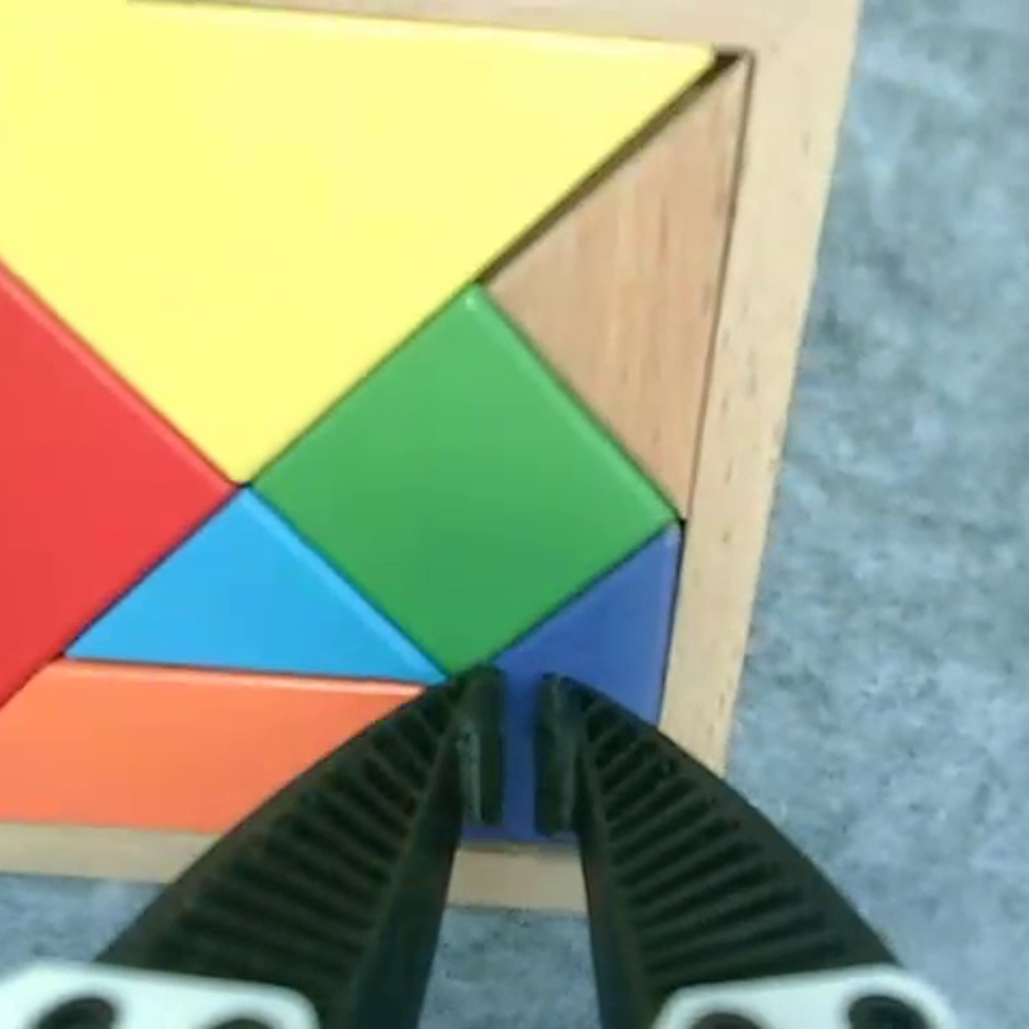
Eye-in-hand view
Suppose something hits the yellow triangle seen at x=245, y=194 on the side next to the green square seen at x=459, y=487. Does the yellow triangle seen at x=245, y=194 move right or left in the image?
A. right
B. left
B.
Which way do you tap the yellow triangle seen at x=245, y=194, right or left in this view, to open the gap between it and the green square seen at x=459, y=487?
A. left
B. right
A.
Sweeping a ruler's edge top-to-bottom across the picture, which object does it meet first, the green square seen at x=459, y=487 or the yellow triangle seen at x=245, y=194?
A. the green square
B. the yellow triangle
B.
